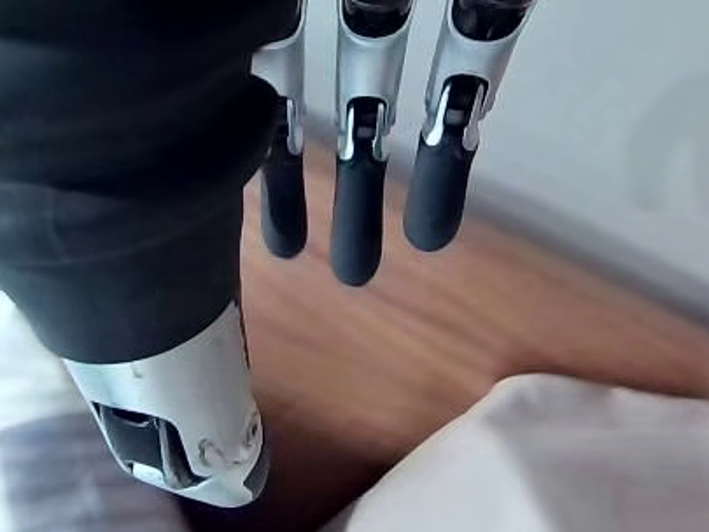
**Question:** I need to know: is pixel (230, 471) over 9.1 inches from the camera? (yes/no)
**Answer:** no

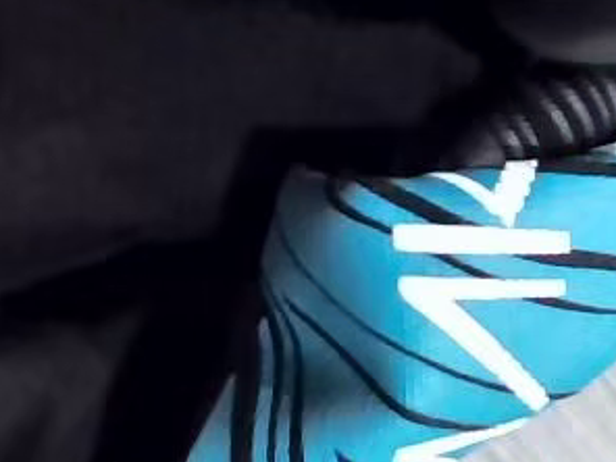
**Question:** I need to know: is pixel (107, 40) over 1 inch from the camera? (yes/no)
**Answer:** yes

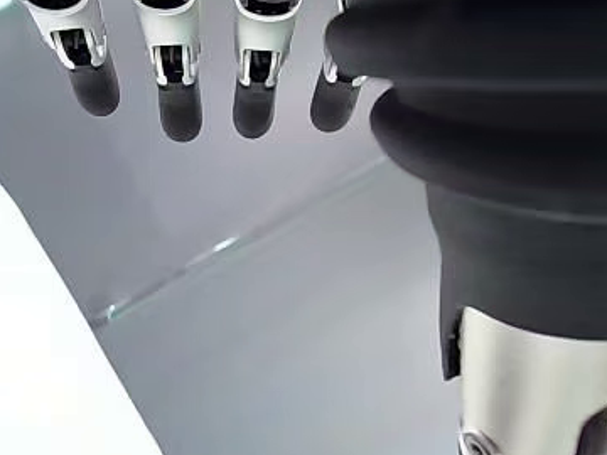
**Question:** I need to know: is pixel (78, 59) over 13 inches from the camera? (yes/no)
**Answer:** no

